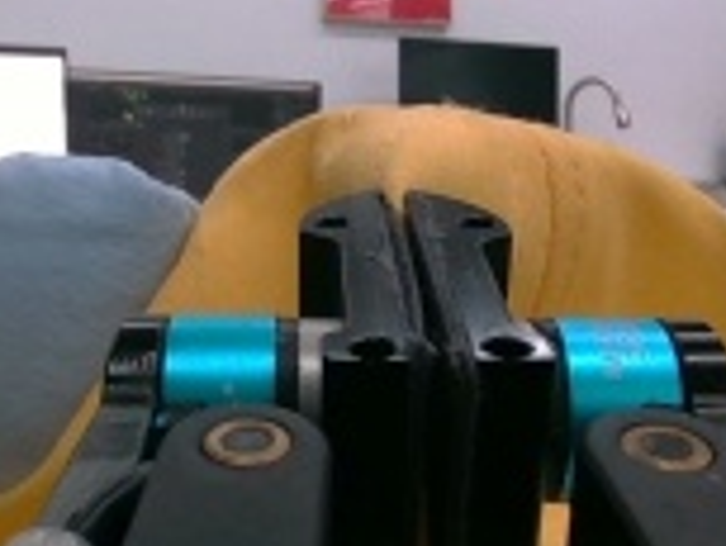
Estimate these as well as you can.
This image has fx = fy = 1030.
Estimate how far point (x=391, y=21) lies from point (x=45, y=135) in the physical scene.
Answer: approximately 200 cm
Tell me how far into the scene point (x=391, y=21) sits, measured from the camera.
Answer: approximately 345 cm
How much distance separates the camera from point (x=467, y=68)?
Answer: approximately 337 cm
